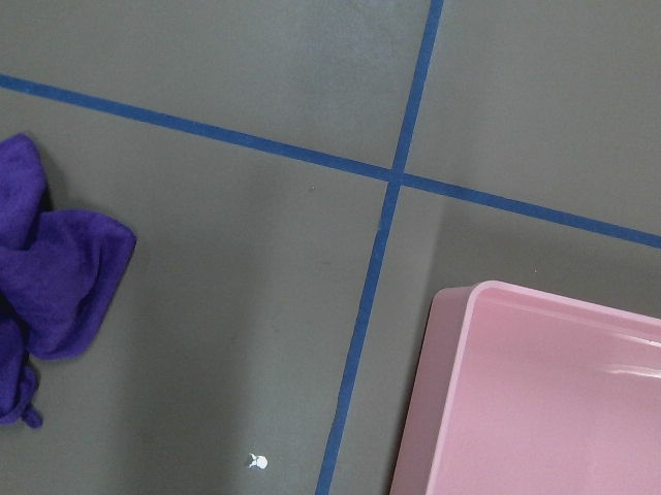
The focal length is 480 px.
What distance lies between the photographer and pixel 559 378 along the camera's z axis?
37.6cm

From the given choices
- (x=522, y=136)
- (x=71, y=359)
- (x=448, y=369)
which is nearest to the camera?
(x=448, y=369)

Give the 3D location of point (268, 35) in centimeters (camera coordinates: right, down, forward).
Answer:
(-5.0, -16.6, 37.5)

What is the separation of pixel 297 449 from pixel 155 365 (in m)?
0.126

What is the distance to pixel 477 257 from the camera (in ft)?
1.245

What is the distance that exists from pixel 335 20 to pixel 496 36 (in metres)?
0.131

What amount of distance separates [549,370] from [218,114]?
328 mm

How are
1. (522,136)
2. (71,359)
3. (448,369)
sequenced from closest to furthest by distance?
1. (448,369)
2. (71,359)
3. (522,136)

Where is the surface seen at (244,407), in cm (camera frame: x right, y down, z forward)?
(-6.7, 12.4, 36.4)

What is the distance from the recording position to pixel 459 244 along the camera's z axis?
379mm

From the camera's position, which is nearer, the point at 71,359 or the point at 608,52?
the point at 71,359

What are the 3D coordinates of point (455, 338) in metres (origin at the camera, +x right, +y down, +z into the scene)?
(0.073, 0.055, 0.281)

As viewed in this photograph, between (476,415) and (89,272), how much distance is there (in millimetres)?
310

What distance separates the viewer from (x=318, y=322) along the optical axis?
1.213 ft

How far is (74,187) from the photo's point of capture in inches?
14.29

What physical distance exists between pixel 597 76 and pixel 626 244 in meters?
0.140

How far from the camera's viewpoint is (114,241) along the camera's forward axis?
0.351 m

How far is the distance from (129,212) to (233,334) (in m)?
0.123

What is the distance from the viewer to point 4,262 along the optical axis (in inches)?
10.96

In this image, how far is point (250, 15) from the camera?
0.375m

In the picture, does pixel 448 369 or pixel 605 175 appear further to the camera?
pixel 605 175

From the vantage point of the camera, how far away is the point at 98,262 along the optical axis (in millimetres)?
349
